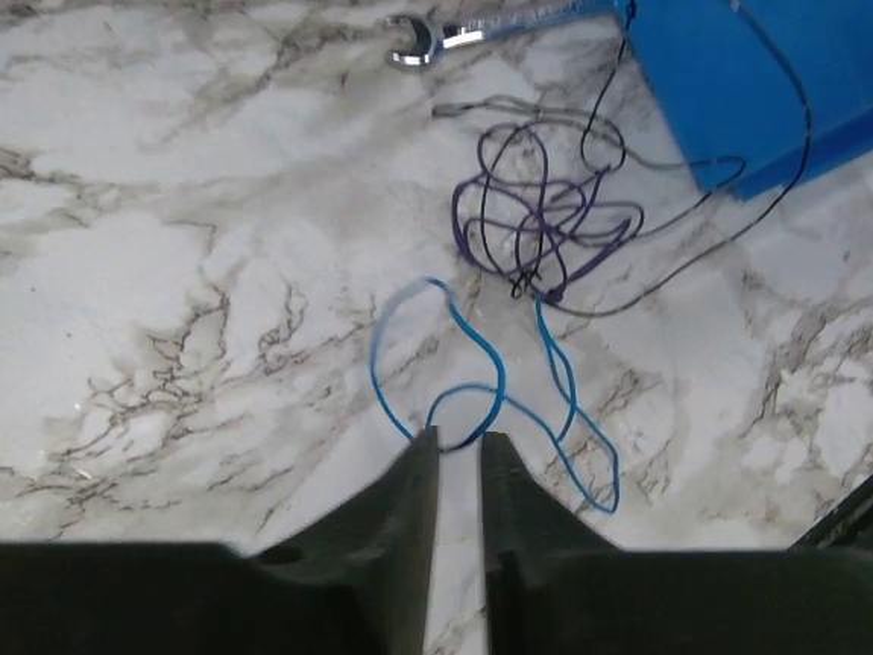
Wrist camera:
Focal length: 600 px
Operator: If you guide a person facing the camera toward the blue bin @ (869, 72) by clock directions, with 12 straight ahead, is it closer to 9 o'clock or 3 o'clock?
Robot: 9 o'clock
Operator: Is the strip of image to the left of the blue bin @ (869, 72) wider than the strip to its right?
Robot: yes
